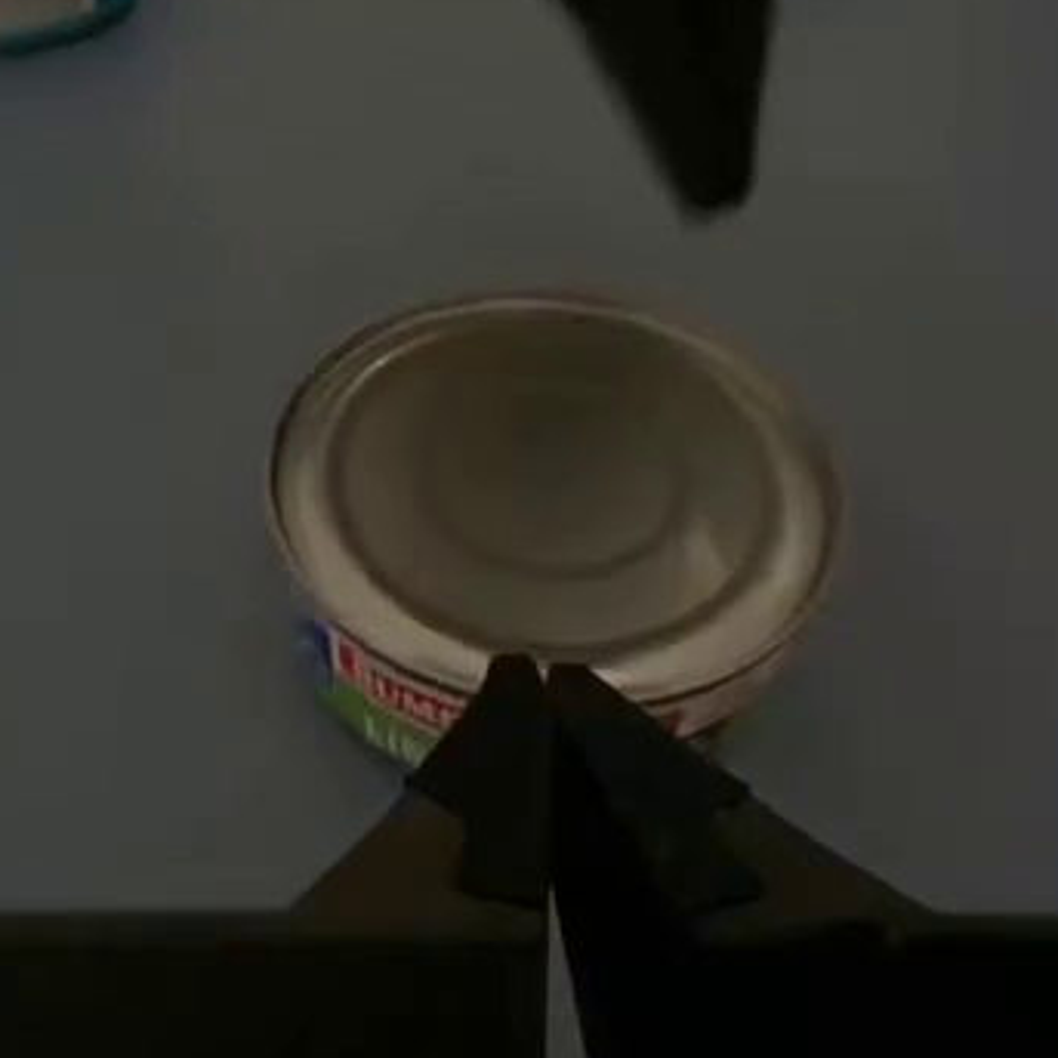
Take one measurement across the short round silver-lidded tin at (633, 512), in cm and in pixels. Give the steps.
Physical size ≈ 8.3 cm
Opposite edges: (279, 544), (838, 494)
Size in pixels = √((838 − 279)² + (544 − 494)²) = 561 px
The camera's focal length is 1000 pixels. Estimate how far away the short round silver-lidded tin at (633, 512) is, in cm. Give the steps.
Depth = focal length × physical size / size in pixels = 1000 × 8.3 / 561 = 14.8 cm
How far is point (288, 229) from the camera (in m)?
0.244
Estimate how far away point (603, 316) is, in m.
0.170
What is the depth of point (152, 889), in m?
0.141
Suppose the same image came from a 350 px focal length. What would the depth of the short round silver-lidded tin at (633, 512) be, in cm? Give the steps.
Depth = focal length × physical size / size in pixels = 350 × 8.3 / 561 = 5.2 cm
